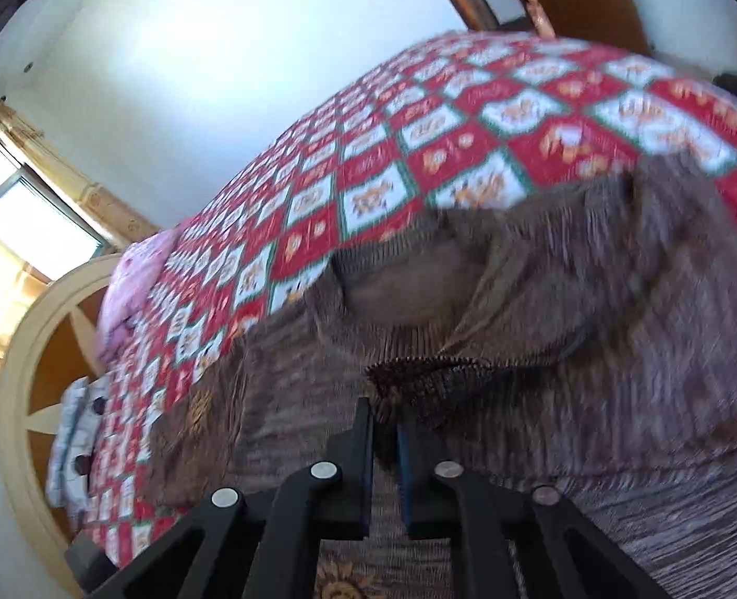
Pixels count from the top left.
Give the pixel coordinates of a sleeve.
532,340
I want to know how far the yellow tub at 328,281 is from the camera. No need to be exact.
no yellow tub in this image
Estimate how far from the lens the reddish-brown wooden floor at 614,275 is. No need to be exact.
no reddish-brown wooden floor in view
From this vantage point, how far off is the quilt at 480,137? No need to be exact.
29 cm
